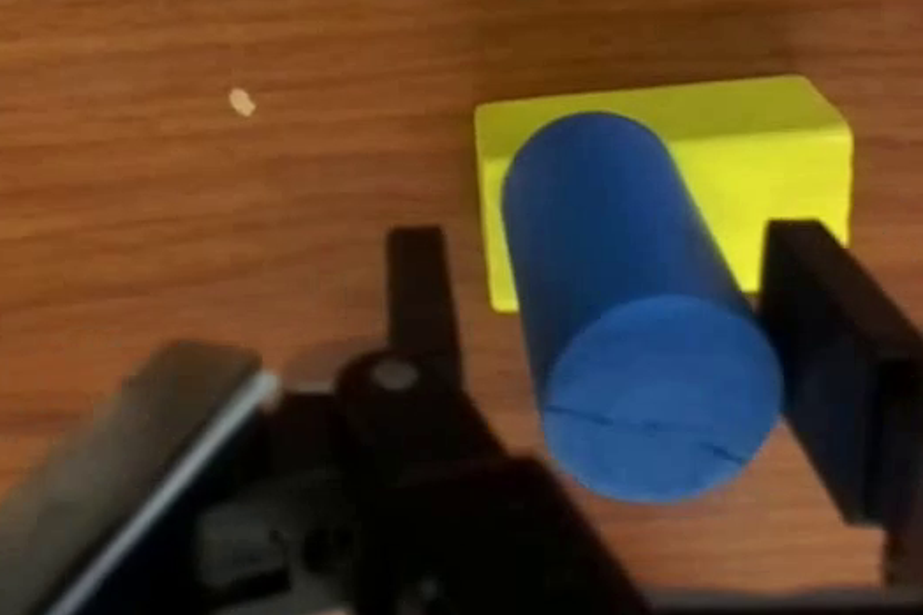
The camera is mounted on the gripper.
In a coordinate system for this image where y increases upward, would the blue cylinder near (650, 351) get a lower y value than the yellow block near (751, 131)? yes
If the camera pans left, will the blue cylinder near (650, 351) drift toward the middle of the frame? no
